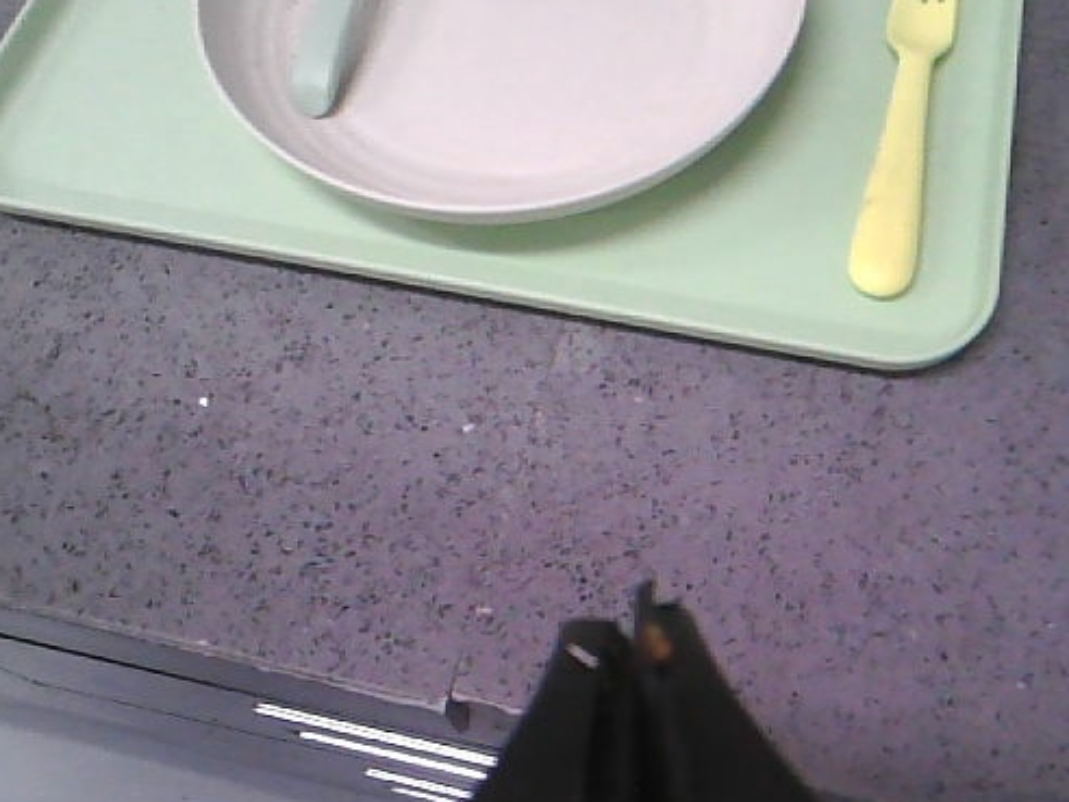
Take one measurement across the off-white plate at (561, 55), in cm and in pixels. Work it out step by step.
True size ≈ 20.1 cm
Opposite edges: (209, 65), (781, 65)
Size in the image = 781 - 209 = 572 px
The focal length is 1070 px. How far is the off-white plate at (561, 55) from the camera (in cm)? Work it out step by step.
Depth = focal length · true size / size in the image = 1070 · 20.1 / 572 = 37.6 cm
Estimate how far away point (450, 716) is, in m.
0.312
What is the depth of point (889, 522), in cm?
32.5
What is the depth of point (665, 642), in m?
0.105
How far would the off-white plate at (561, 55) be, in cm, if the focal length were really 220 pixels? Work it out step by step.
Depth = focal length · true size / size in the image = 220 · 20.1 / 572 = 7.7 cm
